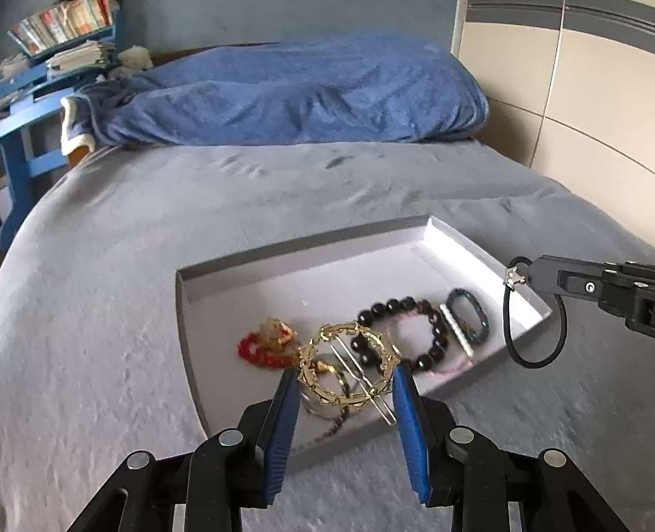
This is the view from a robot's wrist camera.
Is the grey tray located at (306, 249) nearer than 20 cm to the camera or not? No
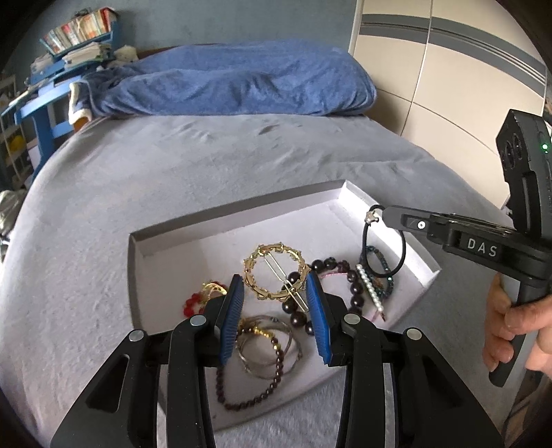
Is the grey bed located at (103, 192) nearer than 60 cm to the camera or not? Yes
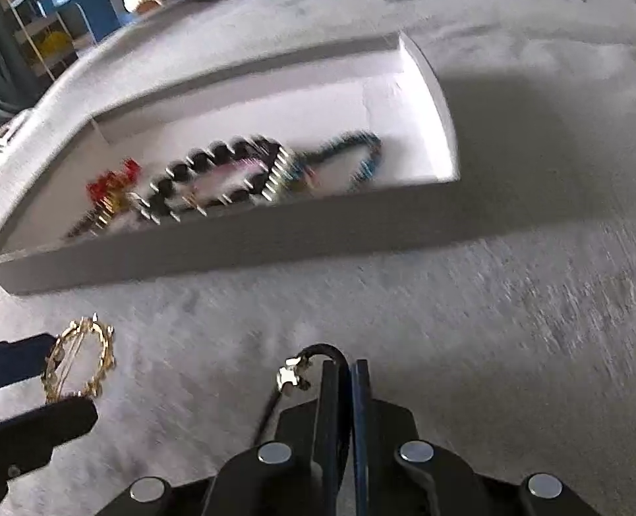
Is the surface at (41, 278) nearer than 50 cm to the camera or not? Yes
